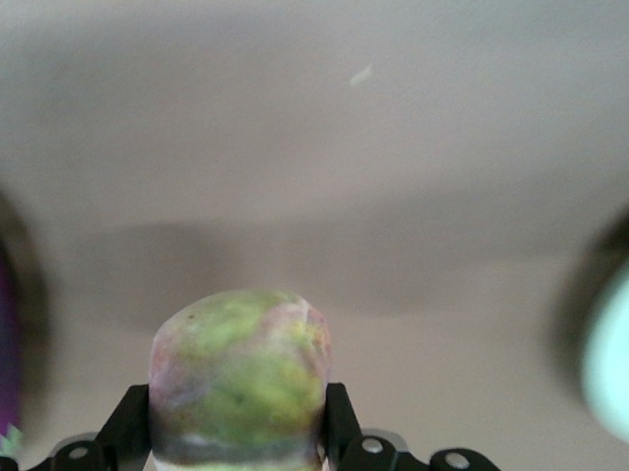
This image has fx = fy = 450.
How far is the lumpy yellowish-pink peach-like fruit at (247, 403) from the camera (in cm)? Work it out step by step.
Real span ≈ 5.6 cm
Endpoints: (149, 403), (324, 403)
Span in the image = 324 - 149 = 175 px
Depth = focal length · real span / span in the image = 450 · 5.6 / 175 = 14.4 cm
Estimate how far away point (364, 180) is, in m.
0.23
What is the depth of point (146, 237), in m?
0.25
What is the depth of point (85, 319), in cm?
28.3
